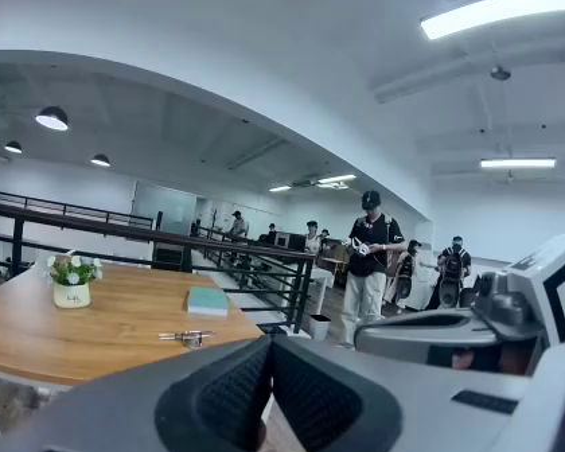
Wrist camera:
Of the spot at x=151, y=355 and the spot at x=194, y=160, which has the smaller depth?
spot at x=151, y=355
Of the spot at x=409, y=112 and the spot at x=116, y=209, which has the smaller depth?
spot at x=409, y=112
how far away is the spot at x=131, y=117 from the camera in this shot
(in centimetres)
365
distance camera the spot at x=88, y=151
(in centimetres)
383
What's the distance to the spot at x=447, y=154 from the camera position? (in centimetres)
334
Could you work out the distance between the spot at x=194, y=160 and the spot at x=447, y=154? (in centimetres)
611
